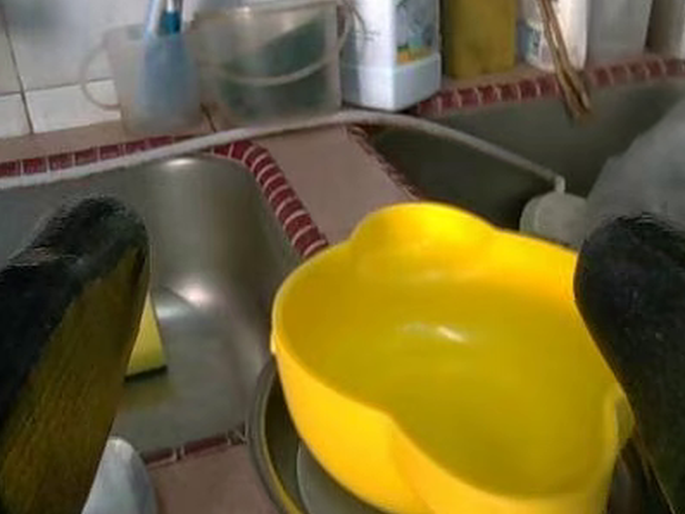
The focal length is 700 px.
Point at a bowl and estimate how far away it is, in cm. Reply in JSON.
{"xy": [458, 371], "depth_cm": 24.2}
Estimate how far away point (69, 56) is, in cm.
57.9
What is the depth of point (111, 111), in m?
0.596
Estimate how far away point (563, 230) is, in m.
0.610
